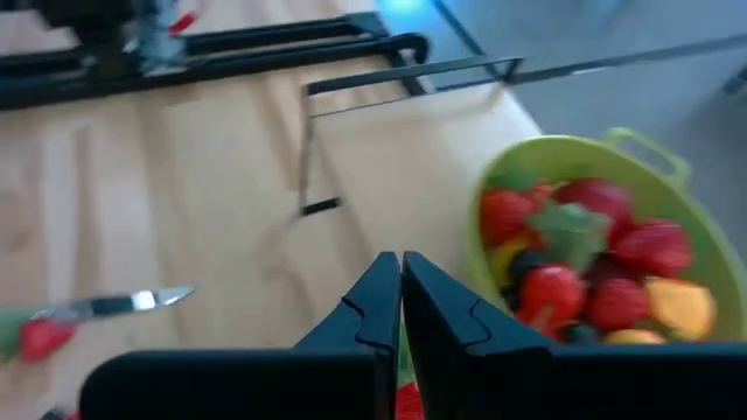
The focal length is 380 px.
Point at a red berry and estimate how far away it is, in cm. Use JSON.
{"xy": [619, 308], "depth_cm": 18.7}
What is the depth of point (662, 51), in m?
2.364
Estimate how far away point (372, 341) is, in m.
0.061
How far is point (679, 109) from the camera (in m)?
2.087
